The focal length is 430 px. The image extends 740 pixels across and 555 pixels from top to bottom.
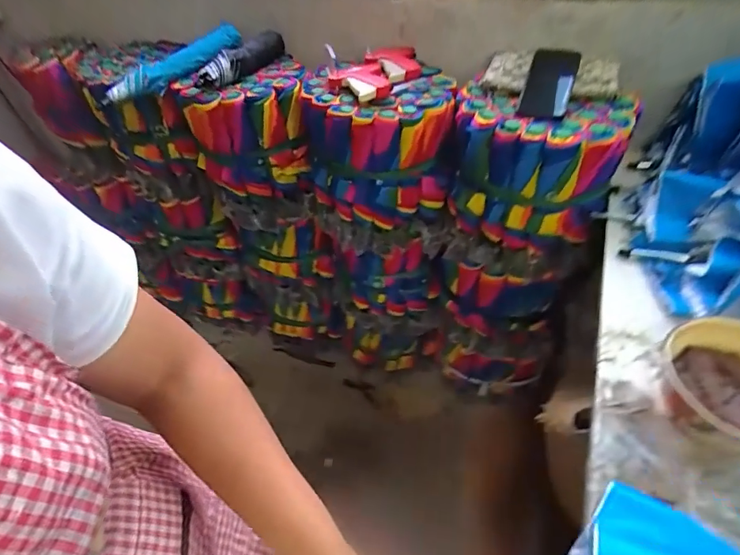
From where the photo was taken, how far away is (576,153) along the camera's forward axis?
2.108ft

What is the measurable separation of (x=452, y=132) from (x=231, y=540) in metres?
0.66

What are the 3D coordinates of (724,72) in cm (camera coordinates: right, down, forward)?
(51.8, -30.0, 63.0)

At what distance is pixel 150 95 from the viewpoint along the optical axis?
3.107ft

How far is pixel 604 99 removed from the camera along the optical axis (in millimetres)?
691

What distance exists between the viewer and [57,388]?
0.701 ft

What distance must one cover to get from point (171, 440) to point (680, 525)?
447 millimetres

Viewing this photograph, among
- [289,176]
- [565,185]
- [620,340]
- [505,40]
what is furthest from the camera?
[289,176]

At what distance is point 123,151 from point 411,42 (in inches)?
29.04

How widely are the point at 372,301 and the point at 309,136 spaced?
42.1cm

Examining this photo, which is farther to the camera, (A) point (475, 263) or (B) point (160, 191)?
(B) point (160, 191)

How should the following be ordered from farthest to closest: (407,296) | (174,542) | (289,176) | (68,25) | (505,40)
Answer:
(68,25) > (407,296) > (289,176) > (505,40) > (174,542)

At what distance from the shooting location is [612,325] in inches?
22.31

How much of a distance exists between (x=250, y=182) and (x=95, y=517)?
80.8 cm

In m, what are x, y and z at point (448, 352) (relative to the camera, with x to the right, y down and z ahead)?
(0.209, 0.202, 1.154)

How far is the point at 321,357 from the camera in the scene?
1.46m

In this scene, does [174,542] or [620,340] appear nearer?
[174,542]

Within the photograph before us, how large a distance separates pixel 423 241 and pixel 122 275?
2.330 feet

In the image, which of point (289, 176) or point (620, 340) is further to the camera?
point (289, 176)

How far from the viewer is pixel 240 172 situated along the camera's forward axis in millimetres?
935

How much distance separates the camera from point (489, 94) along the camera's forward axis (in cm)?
73.9

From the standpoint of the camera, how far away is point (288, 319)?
135.2 centimetres

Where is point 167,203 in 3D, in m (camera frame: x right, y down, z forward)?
(-0.530, -0.194, 1.140)
